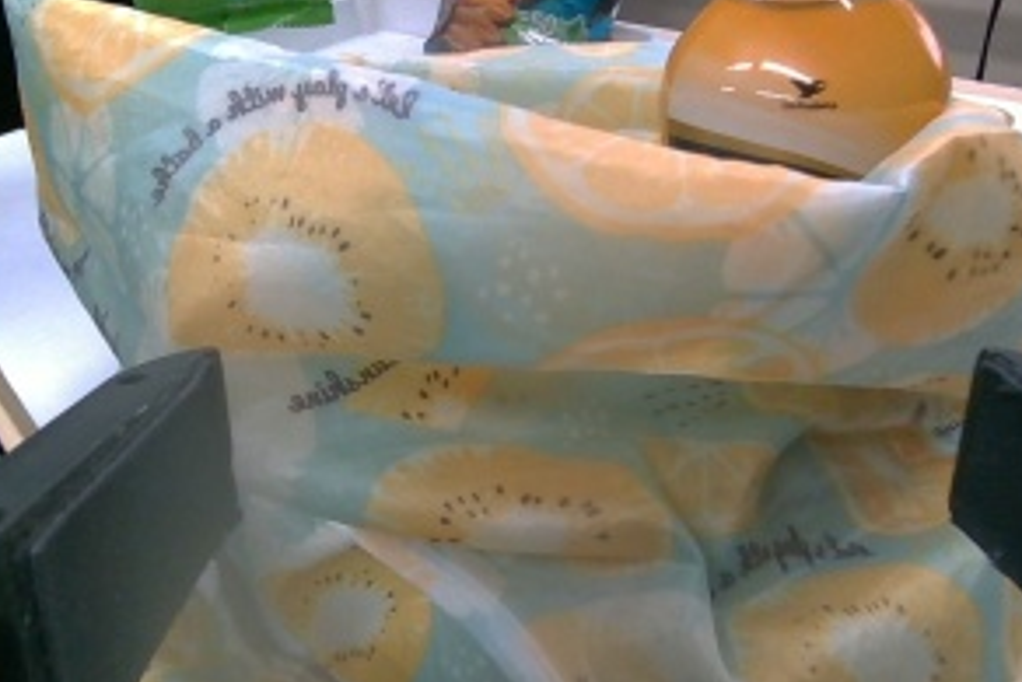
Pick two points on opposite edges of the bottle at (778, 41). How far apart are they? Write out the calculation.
Real size: about 5.1 cm
Endpoints: (680, 41), (936, 41)
Size in the image = 936 - 680 = 256 px
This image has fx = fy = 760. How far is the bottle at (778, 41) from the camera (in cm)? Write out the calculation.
Distance = focal length * real size / size in the image = 760 * 5.1 / 256 = 15.1 cm
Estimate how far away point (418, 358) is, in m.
0.092
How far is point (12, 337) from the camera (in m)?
0.339
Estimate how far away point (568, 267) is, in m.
0.085
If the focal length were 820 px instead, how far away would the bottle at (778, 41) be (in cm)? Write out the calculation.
Distance = focal length * real size / size in the image = 820 * 5.1 / 256 = 16.3 cm
